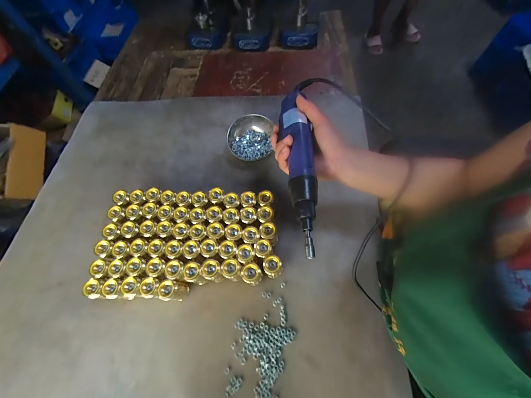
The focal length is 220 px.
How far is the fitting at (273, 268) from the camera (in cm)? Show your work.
Edges: (272, 255), (272, 278)
Actual span ≈ 4.2 cm
Apparent span = 278 - 255 = 23 px
Depth = focal length × actual span / apparent span = 220 × 4.2 / 23 = 40.2 cm
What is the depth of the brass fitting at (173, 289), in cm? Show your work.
Edges: (157, 290), (189, 290)
Actual span ≈ 5.6 cm
Apparent span = 189 - 157 = 32 px
Depth = focal length × actual span / apparent span = 220 × 5.6 / 32 = 38.5 cm
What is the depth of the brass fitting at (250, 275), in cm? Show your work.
Edges: (252, 262), (252, 285)
Actual span ≈ 3.9 cm
Apparent span = 285 - 262 = 23 px
Depth = focal length × actual span / apparent span = 220 × 3.9 / 23 = 37.3 cm
